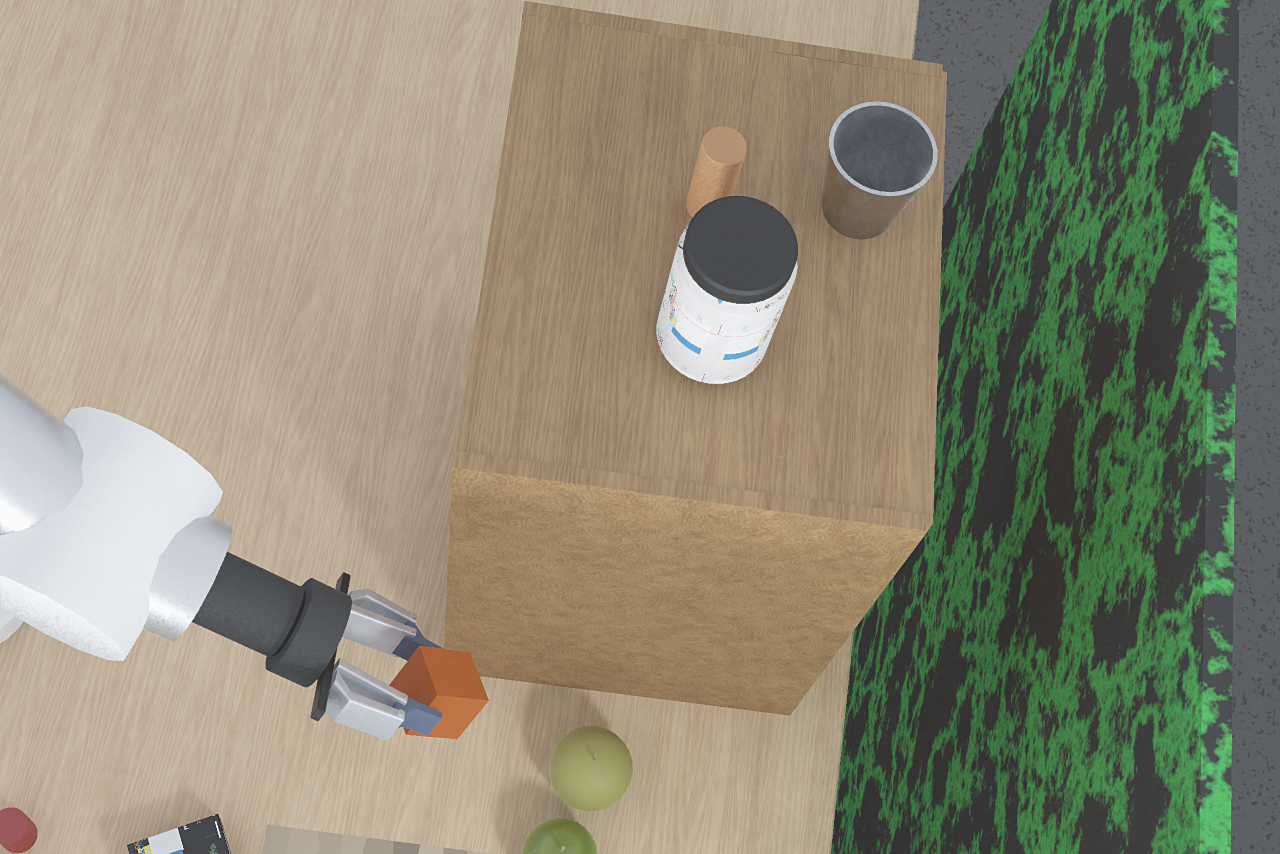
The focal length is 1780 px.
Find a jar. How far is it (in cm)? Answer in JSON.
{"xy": [727, 289], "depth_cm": 106.8}
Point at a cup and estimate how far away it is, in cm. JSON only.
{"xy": [876, 162], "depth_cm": 124.0}
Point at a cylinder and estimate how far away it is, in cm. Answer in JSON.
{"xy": [716, 167], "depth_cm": 116.5}
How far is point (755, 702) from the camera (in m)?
1.552
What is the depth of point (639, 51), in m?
1.282
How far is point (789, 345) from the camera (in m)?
1.199
